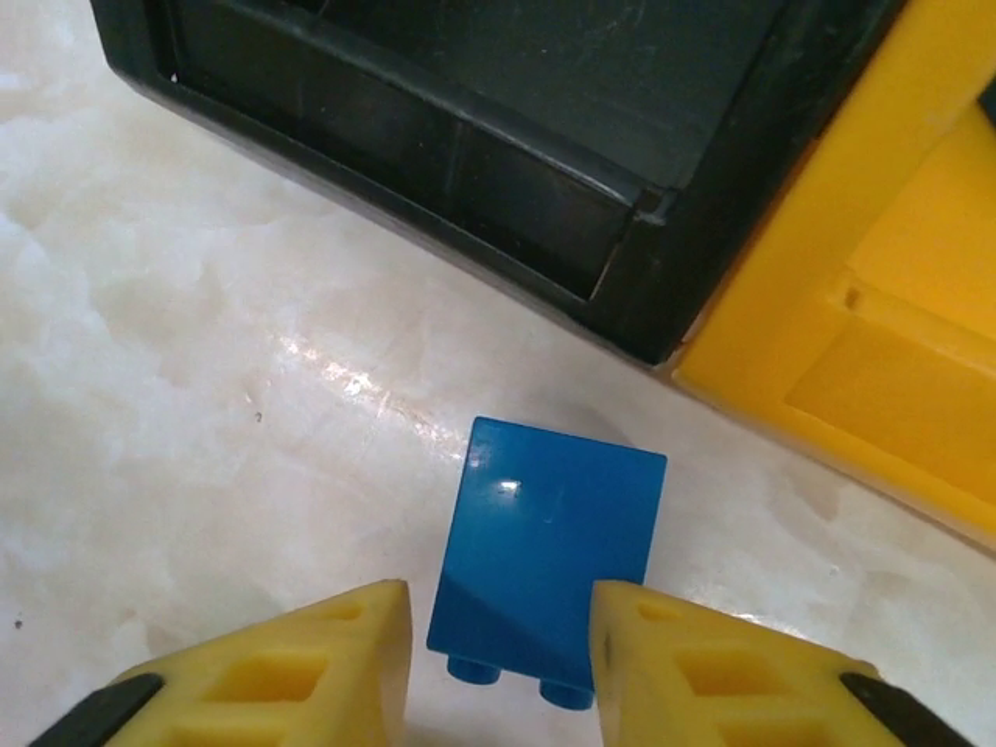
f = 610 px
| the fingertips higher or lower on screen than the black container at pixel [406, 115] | lower |
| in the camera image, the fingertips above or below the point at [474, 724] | above |
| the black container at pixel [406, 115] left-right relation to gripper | left |
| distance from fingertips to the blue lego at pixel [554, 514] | 17 millimeters |
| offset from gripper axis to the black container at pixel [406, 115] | left 15 millimeters, up 68 millimeters |
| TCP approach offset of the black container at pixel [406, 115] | 36 millimeters |
